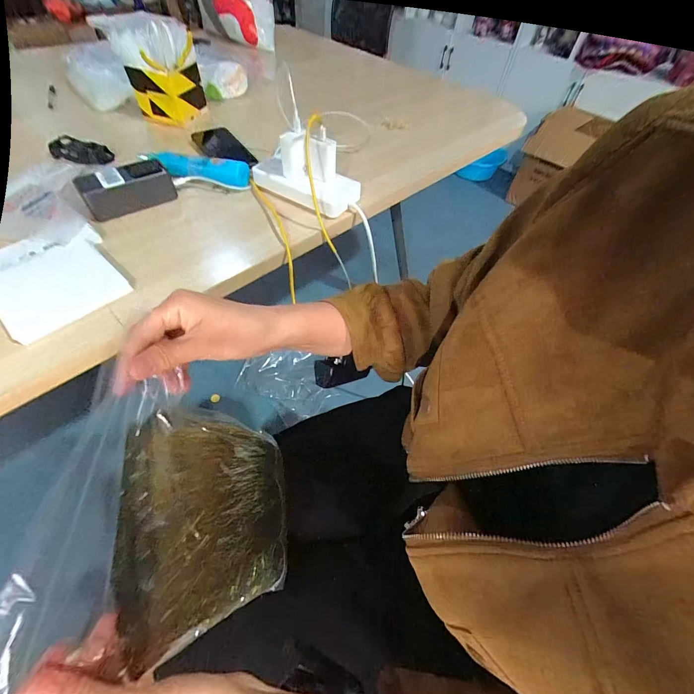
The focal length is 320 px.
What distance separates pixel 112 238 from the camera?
496 mm

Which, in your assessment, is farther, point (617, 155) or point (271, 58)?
point (271, 58)

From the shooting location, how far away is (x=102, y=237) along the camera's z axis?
48.2cm

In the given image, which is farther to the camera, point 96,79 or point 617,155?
point 96,79

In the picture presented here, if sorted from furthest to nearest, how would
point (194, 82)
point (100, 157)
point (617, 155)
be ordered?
point (194, 82) > point (100, 157) > point (617, 155)

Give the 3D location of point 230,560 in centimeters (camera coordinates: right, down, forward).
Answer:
(-9.8, 18.0, 27.4)

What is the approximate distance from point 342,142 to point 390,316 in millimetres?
613

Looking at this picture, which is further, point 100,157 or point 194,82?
point 194,82

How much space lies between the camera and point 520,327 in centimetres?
23.6

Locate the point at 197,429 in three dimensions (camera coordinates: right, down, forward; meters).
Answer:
(-0.136, 0.075, 0.296)

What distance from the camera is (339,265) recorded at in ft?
1.931

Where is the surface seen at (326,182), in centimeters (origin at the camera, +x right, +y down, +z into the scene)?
(-3.6, -28.4, 56.1)

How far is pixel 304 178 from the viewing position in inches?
21.87

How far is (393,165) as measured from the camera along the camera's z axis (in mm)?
697

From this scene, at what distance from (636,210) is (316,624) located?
46.9 cm

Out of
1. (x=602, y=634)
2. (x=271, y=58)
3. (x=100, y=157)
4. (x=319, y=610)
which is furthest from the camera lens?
(x=271, y=58)

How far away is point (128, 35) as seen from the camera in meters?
0.648

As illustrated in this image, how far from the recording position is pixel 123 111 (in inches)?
29.95

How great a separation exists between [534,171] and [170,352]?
2.230 m

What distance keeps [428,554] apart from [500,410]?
0.116 metres

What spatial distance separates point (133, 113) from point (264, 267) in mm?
620

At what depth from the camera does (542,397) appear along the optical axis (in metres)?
0.228

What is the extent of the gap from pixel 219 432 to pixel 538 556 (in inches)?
10.82
